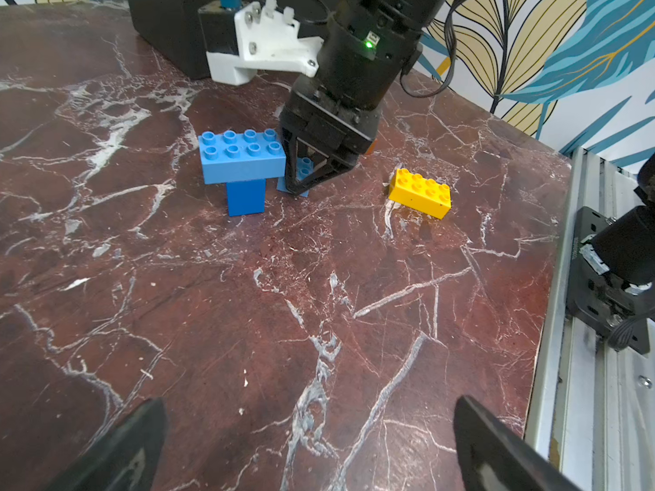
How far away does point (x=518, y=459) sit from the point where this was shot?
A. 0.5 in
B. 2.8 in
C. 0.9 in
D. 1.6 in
B
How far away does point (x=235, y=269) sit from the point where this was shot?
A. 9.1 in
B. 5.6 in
A
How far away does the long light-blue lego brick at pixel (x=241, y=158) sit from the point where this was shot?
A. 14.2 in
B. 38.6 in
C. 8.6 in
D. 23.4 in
C
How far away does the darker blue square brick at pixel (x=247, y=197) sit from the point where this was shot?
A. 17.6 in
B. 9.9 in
B
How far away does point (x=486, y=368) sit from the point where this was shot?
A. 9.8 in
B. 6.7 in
A
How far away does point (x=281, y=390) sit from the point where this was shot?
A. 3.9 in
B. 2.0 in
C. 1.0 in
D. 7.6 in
D
